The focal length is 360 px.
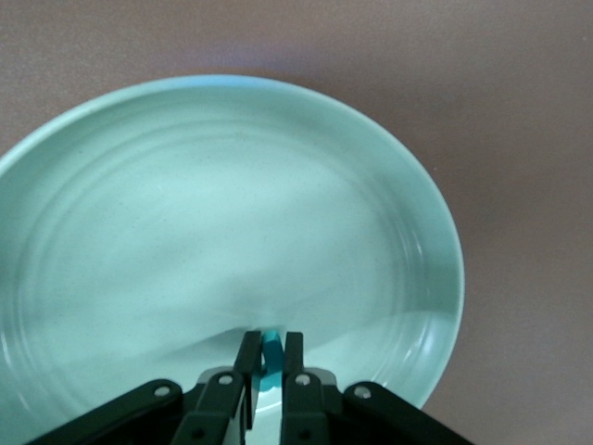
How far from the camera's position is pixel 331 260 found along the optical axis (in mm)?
163

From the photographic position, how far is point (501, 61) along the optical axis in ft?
0.49

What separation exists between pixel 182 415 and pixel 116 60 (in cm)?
12.0

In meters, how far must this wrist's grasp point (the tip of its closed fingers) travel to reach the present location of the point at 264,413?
0.04

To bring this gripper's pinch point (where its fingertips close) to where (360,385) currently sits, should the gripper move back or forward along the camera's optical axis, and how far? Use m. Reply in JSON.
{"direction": "back", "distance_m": 0.052}

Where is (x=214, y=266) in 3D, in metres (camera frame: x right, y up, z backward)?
(-0.036, -0.018, -0.153)

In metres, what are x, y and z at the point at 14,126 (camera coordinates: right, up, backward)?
(-0.100, 0.034, -0.124)

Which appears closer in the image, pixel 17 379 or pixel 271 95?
pixel 271 95

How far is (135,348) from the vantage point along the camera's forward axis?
0.16 m

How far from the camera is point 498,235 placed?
18.0 centimetres

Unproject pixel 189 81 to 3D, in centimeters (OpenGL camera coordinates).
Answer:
(-3.2, 4.2, -10.5)

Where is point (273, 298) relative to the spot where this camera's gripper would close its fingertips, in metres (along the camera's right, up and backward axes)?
(-0.001, 0.025, 0.000)

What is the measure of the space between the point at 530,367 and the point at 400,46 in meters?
0.20

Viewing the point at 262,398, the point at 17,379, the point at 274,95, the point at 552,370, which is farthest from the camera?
the point at 552,370

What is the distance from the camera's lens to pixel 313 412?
98mm

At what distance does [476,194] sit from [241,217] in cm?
11.1

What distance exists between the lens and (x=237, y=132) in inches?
5.26

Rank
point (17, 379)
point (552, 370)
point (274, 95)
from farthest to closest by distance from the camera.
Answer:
1. point (552, 370)
2. point (17, 379)
3. point (274, 95)

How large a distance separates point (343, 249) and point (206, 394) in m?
0.08

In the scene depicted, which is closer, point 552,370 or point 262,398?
point 262,398

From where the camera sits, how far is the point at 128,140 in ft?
0.41

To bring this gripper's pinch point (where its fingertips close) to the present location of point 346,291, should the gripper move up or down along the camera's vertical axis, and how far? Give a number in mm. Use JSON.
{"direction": "up", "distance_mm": 28}

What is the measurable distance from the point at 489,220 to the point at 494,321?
0.06 m

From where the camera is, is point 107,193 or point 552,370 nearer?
point 107,193

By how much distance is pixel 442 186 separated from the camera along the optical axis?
0.541ft

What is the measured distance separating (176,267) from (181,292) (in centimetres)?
1.2

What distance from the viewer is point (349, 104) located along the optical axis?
145 mm
